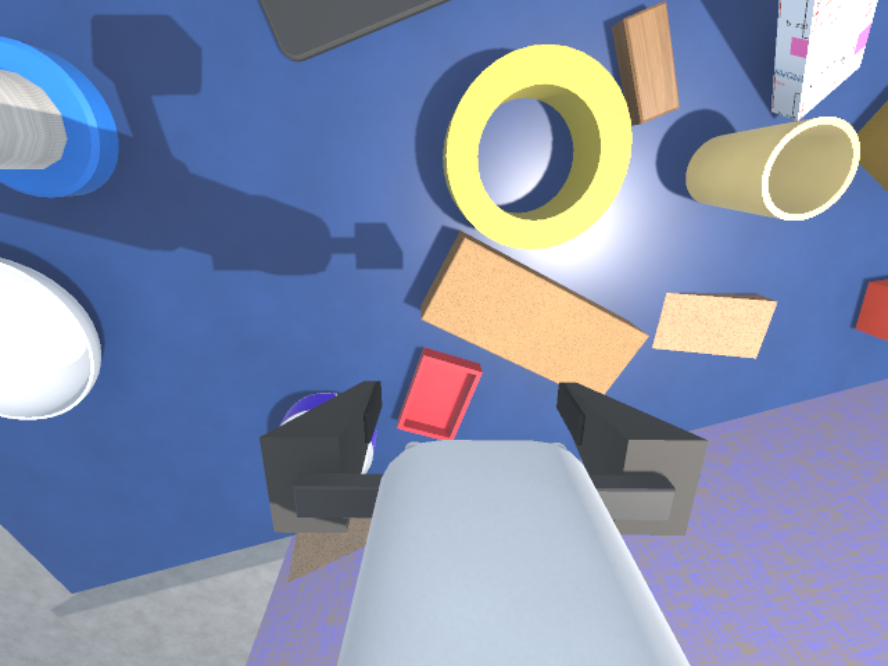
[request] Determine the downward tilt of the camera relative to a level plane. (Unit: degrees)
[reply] ~67 degrees
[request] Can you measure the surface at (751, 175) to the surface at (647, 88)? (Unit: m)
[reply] ~0.085 metres
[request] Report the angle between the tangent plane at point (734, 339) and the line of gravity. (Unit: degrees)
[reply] ~78 degrees
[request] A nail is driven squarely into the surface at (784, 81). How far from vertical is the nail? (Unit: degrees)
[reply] ~90 degrees
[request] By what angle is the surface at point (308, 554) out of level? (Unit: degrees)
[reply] ~79 degrees
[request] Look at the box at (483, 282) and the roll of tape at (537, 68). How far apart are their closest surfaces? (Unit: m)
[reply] ~0.008 metres
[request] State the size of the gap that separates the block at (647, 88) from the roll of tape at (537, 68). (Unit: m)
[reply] ~0.021 metres
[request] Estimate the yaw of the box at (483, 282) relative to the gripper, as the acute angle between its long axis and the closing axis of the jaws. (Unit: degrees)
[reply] ~27 degrees
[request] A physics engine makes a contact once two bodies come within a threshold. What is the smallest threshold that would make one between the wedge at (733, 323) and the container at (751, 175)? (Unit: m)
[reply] ~0.071 metres
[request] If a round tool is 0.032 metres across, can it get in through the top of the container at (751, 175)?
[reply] yes
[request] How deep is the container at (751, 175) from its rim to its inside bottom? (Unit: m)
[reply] ~0.073 metres
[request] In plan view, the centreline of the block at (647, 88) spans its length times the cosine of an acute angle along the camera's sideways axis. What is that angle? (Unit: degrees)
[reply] ~69 degrees
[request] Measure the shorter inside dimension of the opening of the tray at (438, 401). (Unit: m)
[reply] ~0.044 metres
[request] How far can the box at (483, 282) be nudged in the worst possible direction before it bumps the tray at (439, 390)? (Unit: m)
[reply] ~0.026 metres
